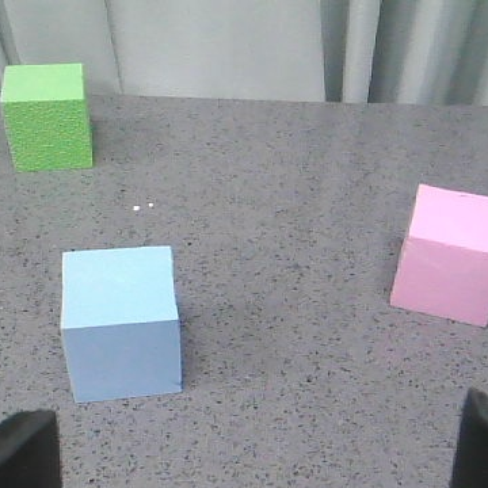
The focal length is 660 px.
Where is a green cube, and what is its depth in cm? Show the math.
Pixel: (45, 111)
Endpoints: (42, 65), (48, 169)
Size in pixels = √((48 - 42)² + (169 - 65)²) = 104 px
Real size ≈ 8.3 cm
Distance from the camera = focal length · real size / size in pixels = 660 · 8.3 / 104 = 52.7 cm
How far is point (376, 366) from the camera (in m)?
0.402
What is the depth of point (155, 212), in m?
0.506
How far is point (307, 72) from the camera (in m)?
0.635
